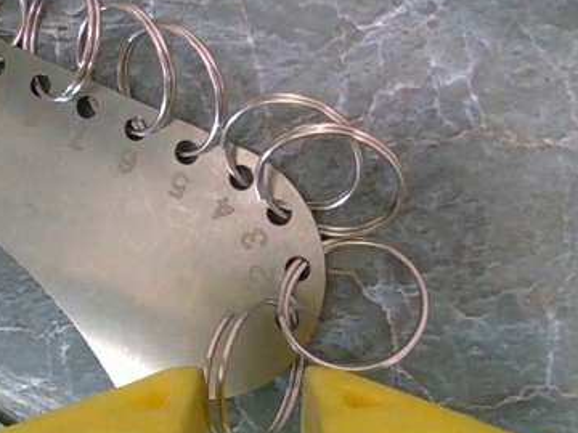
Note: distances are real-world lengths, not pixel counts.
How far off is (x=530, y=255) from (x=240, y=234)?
4.6 cm

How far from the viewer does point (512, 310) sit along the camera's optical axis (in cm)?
10.1

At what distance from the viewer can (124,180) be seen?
10.9cm

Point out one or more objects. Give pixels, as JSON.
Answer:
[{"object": "keyring", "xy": [256, 366]}]

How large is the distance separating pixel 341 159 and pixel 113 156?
40 millimetres

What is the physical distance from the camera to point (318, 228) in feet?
0.345

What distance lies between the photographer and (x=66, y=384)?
0.115m

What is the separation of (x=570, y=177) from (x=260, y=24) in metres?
0.055

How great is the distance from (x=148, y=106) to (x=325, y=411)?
59mm

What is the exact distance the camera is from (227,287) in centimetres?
10.8

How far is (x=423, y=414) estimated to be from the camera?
78mm

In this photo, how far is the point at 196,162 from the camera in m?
0.107

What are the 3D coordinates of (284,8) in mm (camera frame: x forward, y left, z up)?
(103, 1, 35)

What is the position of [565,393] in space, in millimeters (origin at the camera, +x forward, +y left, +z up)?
(101, -42, -27)

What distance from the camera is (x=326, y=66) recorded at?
0.103 metres
